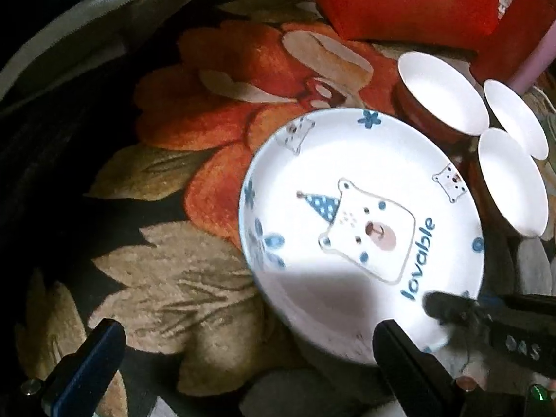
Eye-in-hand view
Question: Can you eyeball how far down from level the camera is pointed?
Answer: approx. 65 degrees

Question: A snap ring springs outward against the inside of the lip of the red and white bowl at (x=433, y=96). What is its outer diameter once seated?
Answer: approx. 10.0 cm

